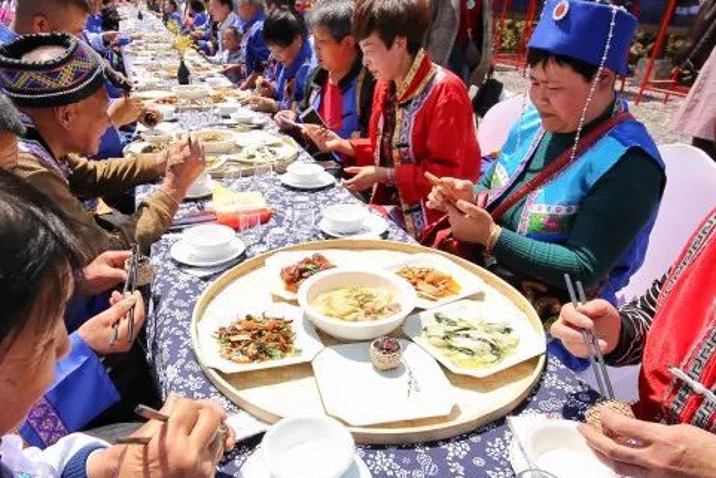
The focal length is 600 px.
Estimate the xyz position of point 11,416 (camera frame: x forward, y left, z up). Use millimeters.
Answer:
(1029, 631, -323)

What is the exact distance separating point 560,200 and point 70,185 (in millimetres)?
2524

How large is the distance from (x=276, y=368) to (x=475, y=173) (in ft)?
7.46

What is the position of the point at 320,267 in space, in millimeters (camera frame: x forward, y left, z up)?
(2499, 167, -128)

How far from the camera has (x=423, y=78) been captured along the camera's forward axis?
12.5 ft

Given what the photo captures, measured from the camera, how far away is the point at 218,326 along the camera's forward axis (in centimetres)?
209

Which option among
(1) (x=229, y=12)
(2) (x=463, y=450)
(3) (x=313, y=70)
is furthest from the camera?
(1) (x=229, y=12)

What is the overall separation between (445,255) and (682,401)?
3.49ft

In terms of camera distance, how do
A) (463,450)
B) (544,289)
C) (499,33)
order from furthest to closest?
(499,33) → (544,289) → (463,450)

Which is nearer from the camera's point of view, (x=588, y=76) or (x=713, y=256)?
(x=713, y=256)

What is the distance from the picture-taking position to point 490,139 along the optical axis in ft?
14.3

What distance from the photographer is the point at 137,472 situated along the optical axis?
115 centimetres

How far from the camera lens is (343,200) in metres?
3.38

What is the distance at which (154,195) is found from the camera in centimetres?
295

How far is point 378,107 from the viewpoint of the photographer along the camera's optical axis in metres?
4.30

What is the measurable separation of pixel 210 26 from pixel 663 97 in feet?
28.9

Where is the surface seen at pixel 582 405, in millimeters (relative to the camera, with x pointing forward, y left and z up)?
(1809, -657, -502)

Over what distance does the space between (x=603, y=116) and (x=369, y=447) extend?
70.0 inches

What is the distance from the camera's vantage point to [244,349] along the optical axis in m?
1.95

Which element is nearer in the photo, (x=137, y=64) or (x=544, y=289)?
(x=544, y=289)

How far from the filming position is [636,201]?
2488mm

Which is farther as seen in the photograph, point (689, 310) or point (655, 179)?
point (655, 179)

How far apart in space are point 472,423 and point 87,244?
112cm
